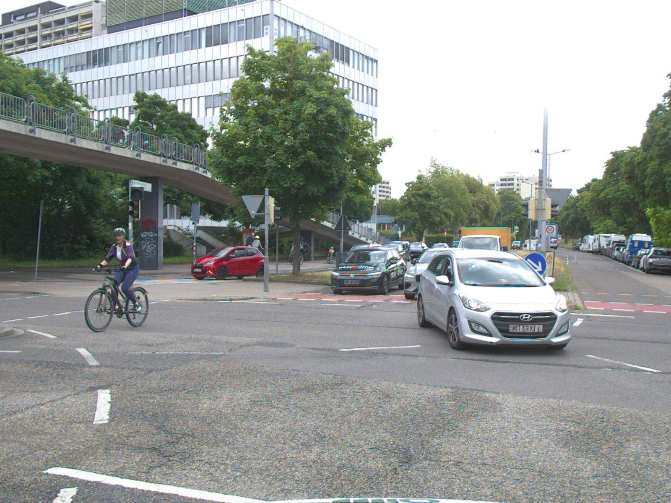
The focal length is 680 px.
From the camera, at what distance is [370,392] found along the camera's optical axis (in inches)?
281

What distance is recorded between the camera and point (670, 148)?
3595 cm

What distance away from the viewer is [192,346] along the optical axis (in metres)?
10.3

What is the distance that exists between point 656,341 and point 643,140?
31621mm

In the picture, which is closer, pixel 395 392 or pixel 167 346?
pixel 395 392

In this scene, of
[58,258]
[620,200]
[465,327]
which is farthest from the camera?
[620,200]

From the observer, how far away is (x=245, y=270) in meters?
30.4

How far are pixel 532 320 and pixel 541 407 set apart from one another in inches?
133

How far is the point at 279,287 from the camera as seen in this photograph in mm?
24579

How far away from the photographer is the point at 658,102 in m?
38.8

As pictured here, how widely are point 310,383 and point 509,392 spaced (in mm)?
2139

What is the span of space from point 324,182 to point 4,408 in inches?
786

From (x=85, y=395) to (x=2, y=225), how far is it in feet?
136

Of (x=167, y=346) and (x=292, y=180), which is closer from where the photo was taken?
(x=167, y=346)

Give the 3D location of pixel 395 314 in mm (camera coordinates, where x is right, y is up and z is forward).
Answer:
(1354, -1352, 15259)

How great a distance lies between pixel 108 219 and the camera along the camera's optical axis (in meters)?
46.8

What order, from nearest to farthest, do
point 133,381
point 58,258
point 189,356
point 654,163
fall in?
1. point 133,381
2. point 189,356
3. point 654,163
4. point 58,258

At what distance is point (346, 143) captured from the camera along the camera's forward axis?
28.2 metres

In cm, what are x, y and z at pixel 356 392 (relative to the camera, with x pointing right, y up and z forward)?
(23, -143, 725)

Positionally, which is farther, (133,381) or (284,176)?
(284,176)

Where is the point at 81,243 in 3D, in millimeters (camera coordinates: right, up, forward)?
(-15536, 447, 41756)

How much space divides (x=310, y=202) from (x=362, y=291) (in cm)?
516

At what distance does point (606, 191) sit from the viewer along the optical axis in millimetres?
68590
